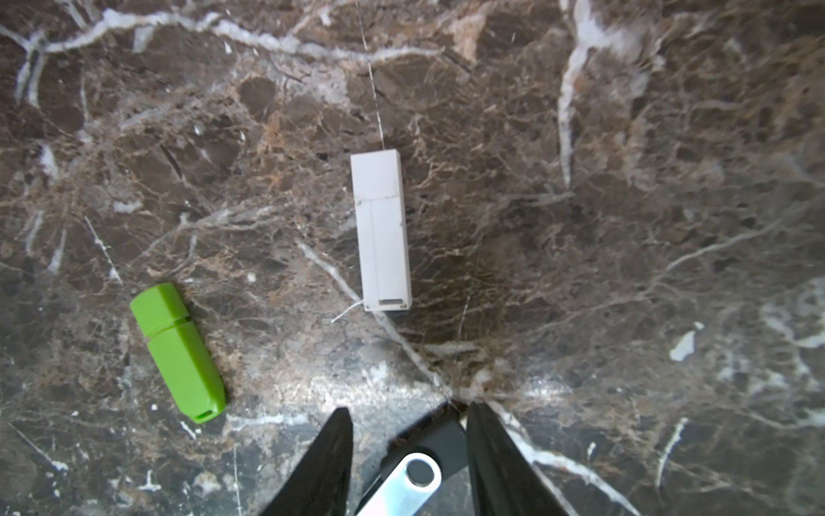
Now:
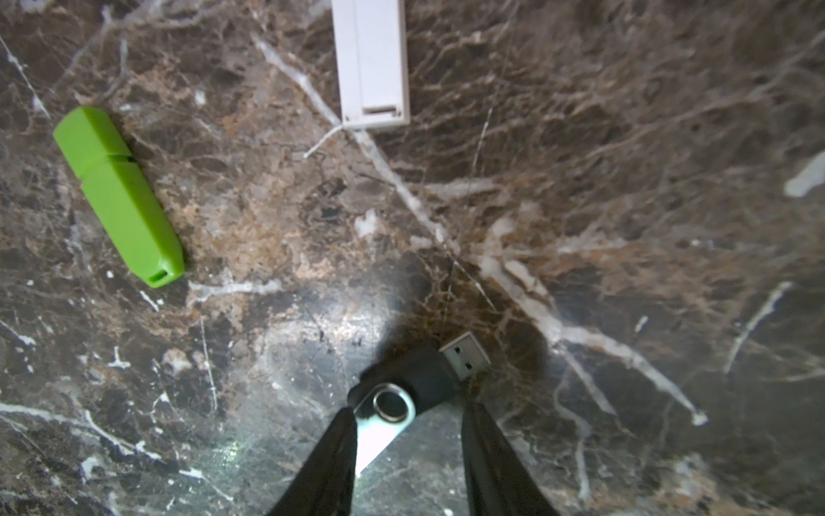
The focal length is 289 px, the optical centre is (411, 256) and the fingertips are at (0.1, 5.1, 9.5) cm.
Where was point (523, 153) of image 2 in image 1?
[493, 326]
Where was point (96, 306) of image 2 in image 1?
[135, 434]
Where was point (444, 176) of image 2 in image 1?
[438, 339]
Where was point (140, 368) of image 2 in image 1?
[170, 491]
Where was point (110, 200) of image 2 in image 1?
[171, 353]
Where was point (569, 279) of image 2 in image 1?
[535, 415]
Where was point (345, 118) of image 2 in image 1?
[366, 306]
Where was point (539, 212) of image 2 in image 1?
[508, 366]
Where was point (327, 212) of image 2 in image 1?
[348, 362]
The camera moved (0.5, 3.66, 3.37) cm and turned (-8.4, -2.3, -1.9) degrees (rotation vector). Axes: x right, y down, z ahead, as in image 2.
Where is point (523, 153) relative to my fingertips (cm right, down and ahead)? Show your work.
Same point in image 1: (493, 326)
Lens distortion: small, but non-square pixels can throw off triangulation
Depth by eye ≈ 8.0 cm
Right of the camera ≈ 3.1 cm
Down from the camera ≈ -2.7 cm
Offset = (right, down, depth) − fingertips = (3.1, -2.7, 8.0) − (0.1, 5.1, 9.5) = (3.0, -7.8, -1.5) cm
Is that point where the fingertips would close? no
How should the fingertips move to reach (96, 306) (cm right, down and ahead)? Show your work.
Same point in image 1: (135, 434)
Lens distortion: small
With the camera's turn undone = (135, 434) rotated by (8.4, 2.3, 1.9) degrees = (170, 367)
Disparity in x = 170 − 96 = 74 px
Pixels from centre = 170 − 411 = -241 px
Depth = (focal length × move right − pixels from centre × move ahead) / disparity = (289 × 0.5 − (-241) × 3.37) / 74 = (144.5 − (-812.17)) / 74 = 956.67 / 74 = 12.9 cm
Right of the camera = (x − centre x) × depth / focal length = (96 − 411) × 12.9 / 289 = -14.1 cm
Down from the camera = (y − centre y) × depth / focal length = (306 − 256) × 12.9 / 289 = 2.2 cm
Offset = (right, down, depth) − fingertips = (-14.1, 2.2, 12.9) − (0.1, 5.1, 9.5) = (-14.2, -2.9, 3.4) cm
Is that point where the fingertips would close? no
